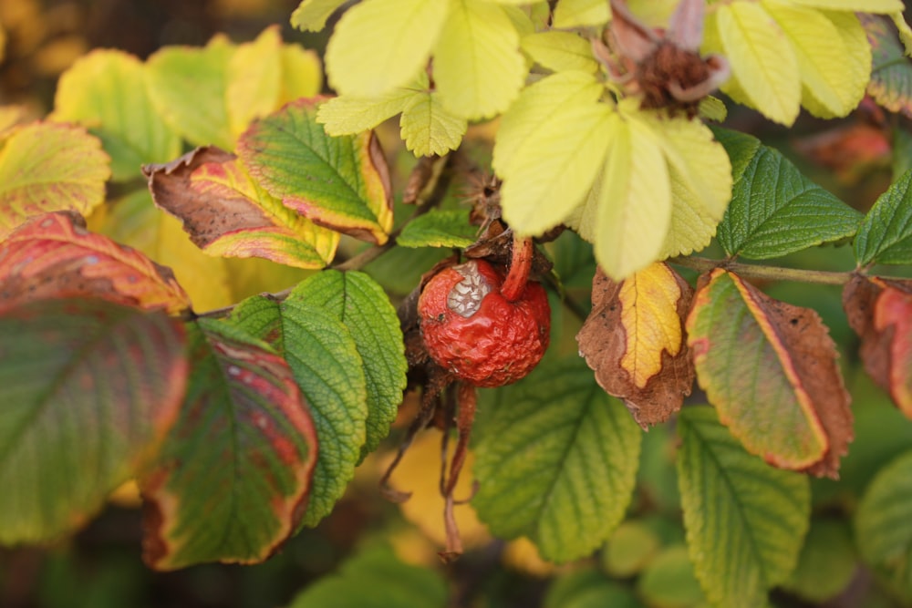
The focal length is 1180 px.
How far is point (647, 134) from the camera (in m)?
0.177
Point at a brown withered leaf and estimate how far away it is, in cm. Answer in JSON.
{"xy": [640, 341], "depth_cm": 20.0}
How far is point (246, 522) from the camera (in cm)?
18.4
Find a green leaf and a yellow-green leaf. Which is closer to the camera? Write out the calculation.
Green leaf: pixel (318, 383), depth ≈ 19.7 cm
Yellow-green leaf: pixel (556, 166), depth ≈ 17.4 cm
Depths: 17.4 < 19.7
Closer: yellow-green leaf
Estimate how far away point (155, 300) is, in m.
0.192
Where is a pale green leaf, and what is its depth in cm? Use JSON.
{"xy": [554, 459], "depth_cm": 25.4}
